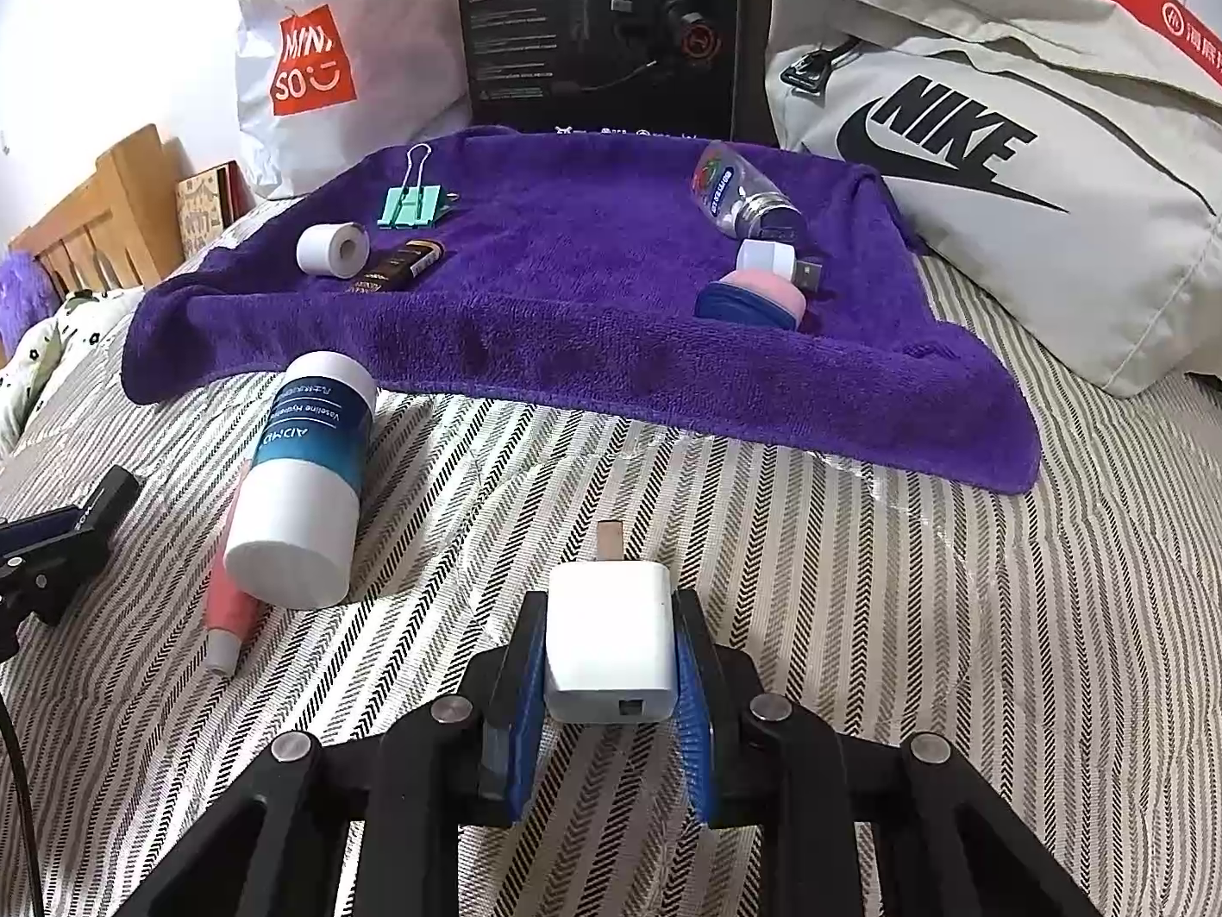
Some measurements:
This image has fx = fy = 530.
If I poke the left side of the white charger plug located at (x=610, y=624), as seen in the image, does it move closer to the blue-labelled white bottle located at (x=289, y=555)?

No.

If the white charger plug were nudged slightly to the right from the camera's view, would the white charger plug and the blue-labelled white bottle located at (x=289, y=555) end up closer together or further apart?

Further apart.

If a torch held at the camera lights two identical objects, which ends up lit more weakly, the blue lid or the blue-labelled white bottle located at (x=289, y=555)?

The blue lid.

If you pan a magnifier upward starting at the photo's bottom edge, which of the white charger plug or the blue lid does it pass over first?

The white charger plug.

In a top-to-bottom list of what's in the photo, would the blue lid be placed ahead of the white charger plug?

Yes.

